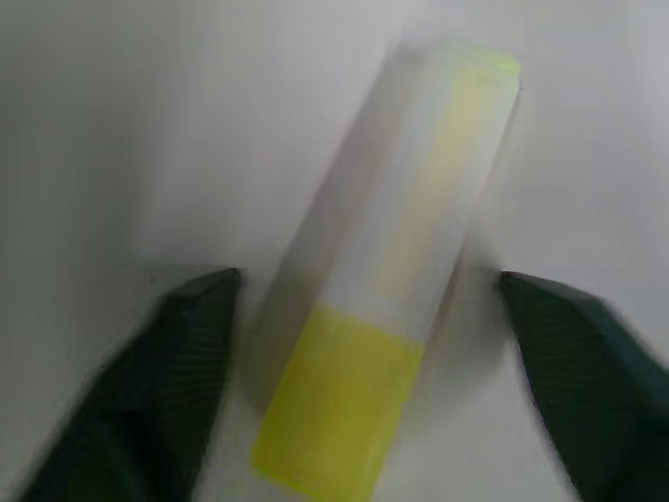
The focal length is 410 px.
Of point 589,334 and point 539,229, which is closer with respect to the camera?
point 589,334

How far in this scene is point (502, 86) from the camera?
0.354 feet

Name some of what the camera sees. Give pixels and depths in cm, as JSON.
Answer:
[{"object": "highlighter", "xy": [388, 313], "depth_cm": 8.4}]

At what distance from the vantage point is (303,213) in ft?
0.351

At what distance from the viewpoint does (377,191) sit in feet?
0.323

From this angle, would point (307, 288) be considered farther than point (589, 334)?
Yes

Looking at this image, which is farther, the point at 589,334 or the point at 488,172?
the point at 488,172

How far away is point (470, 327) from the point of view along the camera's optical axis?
99mm

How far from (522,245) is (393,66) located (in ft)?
0.203

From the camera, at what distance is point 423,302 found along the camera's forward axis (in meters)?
0.091

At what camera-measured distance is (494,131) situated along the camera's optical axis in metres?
0.106

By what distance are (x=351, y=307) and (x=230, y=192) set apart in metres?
0.047

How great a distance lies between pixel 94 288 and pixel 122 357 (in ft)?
0.142

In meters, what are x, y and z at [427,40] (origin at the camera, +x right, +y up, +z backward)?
(0.029, 0.062, -0.121)

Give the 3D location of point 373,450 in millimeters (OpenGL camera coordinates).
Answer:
(8, -38, -77)

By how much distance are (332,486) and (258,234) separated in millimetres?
59

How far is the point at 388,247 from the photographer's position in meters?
0.092

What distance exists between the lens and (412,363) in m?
0.082
